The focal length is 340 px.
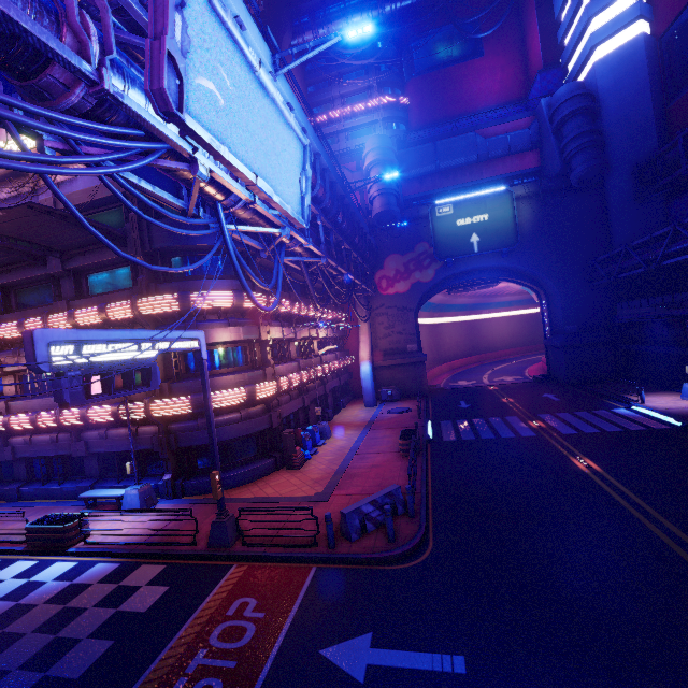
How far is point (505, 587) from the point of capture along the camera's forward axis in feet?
27.4

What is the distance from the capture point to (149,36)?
579cm

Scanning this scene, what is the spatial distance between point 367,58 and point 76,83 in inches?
2015

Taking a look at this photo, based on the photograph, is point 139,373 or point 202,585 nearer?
point 139,373

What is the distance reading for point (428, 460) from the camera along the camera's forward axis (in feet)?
56.9

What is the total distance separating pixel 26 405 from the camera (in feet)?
60.0

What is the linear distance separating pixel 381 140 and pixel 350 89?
19.0 meters

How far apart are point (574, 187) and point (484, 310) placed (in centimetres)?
3295

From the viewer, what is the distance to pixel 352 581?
928 cm

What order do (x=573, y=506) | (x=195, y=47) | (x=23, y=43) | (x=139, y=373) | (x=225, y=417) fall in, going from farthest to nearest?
(x=225, y=417), (x=573, y=506), (x=139, y=373), (x=195, y=47), (x=23, y=43)

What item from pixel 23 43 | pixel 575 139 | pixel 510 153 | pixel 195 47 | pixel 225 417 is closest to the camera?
pixel 23 43

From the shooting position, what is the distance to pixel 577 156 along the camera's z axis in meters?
27.9

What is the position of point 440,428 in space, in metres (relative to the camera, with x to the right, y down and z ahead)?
(6.38, 5.60, 22.81)

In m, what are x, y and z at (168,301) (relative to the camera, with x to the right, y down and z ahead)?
(-7.89, -1.91, 15.45)

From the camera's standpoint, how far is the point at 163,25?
577 centimetres

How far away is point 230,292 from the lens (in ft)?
54.5

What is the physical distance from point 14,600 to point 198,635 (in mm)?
6891

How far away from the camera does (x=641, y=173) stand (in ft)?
91.1

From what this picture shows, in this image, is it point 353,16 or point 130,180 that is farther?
point 353,16

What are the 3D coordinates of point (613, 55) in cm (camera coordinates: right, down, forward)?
(2237, -2398, 2858)

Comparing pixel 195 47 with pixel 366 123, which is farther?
pixel 366 123

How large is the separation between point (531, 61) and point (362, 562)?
5275cm

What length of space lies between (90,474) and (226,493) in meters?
8.03
